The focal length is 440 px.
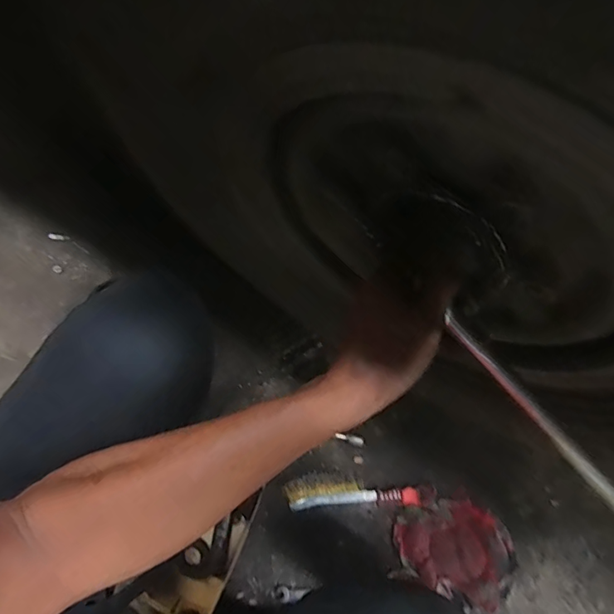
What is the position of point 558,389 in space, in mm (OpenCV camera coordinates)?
(247, 81, 432)

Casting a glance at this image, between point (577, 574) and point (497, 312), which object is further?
point (577, 574)

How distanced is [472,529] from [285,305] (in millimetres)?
465

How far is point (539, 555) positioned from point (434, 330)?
0.616 m

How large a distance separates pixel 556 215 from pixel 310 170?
0.706 feet

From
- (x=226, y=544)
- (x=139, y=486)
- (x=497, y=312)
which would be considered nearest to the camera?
(x=139, y=486)

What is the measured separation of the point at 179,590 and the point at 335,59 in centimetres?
73.0

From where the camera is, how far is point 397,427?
0.739 m

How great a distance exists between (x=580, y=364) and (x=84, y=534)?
16.39 inches

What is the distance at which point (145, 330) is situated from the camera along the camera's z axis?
317 mm

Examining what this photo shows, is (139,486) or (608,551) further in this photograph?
(608,551)

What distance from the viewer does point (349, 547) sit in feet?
2.272

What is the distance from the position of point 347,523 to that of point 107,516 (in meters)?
0.519

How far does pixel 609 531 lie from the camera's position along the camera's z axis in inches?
27.01

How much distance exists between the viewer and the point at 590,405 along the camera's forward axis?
40.8cm

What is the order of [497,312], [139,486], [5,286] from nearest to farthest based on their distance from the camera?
[139,486], [497,312], [5,286]

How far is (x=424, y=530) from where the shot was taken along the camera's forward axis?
2.234 feet

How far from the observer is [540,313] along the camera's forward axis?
1.383 feet

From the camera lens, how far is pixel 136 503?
27.3cm

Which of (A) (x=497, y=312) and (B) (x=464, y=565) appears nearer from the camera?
(A) (x=497, y=312)

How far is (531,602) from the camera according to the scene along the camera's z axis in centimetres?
67.2

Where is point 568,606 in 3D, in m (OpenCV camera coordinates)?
(0.400, 0.458, 0.671)

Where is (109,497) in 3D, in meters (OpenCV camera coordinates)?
(-0.122, 0.118, 0.271)
